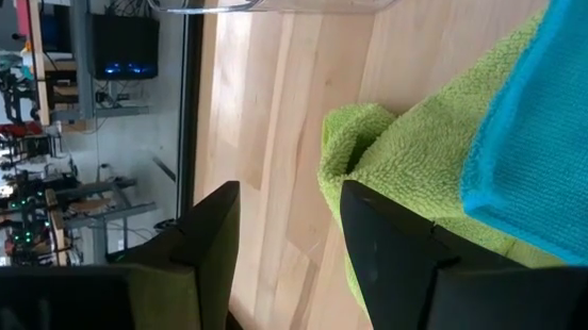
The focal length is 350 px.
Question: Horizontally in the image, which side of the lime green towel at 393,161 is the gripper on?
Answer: left

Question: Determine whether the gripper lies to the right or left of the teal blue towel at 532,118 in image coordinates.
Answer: left

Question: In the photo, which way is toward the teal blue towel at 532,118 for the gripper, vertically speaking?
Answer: up

